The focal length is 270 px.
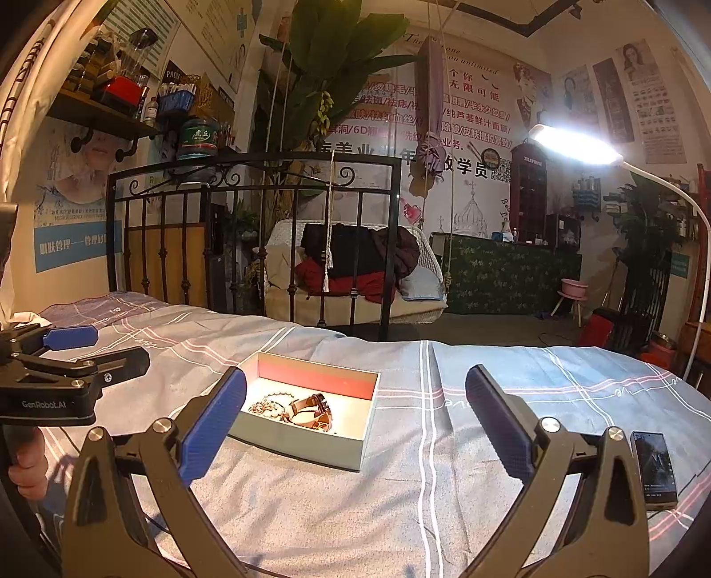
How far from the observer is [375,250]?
1735 millimetres

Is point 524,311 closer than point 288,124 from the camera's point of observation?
No

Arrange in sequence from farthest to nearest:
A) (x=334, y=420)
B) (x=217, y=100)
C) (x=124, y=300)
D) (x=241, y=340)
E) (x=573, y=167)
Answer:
(x=573, y=167), (x=217, y=100), (x=124, y=300), (x=241, y=340), (x=334, y=420)

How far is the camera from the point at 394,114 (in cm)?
244.5

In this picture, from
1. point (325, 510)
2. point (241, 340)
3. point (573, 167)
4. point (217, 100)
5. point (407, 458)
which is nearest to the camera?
point (325, 510)

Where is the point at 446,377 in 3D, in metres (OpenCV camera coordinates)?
(0.158, 0.154, 0.435)

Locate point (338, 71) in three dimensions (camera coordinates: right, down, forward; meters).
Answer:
(-0.137, -1.835, 1.792)

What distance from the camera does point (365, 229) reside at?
71.98 inches

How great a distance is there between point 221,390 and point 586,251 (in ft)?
11.839

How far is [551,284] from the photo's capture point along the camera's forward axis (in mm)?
2406

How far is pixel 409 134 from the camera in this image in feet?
8.211

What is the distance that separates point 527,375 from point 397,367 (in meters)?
0.257

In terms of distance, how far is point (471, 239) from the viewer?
2.337 metres

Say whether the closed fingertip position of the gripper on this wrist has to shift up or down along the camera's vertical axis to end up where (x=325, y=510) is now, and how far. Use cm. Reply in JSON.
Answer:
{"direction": "down", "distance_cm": 16.3}

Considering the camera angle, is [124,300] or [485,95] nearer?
[124,300]

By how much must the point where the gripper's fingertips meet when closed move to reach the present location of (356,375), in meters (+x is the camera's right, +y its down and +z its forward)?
(0.001, 0.090, 0.254)

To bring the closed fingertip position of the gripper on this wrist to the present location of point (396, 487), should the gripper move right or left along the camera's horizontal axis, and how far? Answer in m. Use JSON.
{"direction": "right", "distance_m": 0.038}

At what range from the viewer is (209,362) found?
42.1cm

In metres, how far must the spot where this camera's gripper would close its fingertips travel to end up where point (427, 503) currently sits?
0.195

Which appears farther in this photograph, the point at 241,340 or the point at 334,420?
the point at 241,340

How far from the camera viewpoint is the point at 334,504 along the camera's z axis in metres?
0.191

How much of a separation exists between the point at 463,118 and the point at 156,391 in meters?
3.354

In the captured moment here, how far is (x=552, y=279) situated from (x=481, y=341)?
1.435 meters

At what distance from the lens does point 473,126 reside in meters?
2.498

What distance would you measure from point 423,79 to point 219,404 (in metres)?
3.266

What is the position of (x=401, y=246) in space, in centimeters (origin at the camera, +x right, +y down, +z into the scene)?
(32.4, -27.8, 184.4)

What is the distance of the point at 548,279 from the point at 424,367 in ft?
8.987
